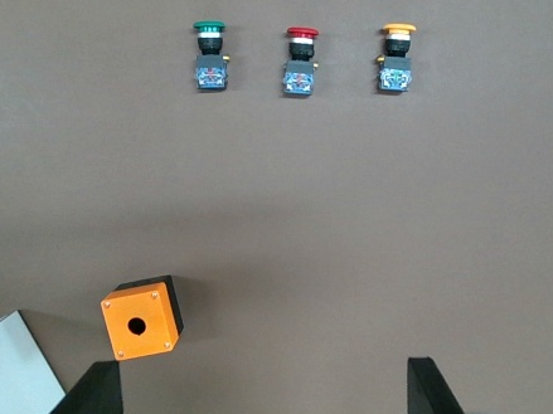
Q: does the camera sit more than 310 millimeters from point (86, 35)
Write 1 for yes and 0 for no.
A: 1
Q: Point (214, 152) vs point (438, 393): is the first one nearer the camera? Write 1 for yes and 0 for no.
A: 0
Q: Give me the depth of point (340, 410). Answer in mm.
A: 674
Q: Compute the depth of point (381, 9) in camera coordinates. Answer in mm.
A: 576
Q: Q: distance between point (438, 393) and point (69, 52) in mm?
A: 609
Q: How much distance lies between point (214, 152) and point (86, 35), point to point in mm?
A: 211
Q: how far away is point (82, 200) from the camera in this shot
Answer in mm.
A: 634
